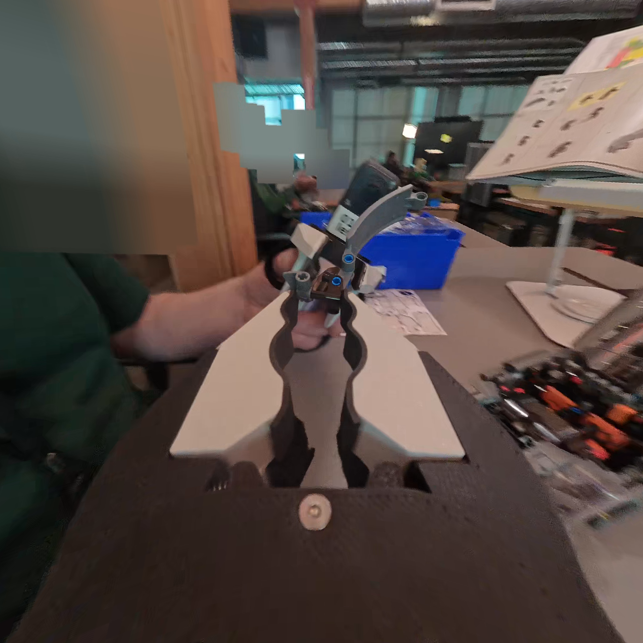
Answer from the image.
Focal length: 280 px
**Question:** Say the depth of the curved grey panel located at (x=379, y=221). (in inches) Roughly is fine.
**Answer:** 7 in.

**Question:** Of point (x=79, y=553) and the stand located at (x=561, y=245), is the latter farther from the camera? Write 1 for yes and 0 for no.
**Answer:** 1

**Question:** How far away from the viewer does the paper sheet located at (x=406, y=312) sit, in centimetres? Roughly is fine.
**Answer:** 44 cm.

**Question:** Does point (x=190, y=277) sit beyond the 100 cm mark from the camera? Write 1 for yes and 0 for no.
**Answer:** 0

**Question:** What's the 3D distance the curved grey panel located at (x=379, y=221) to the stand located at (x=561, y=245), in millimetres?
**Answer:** 437 mm.

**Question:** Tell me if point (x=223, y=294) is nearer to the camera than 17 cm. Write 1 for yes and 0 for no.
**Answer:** 0

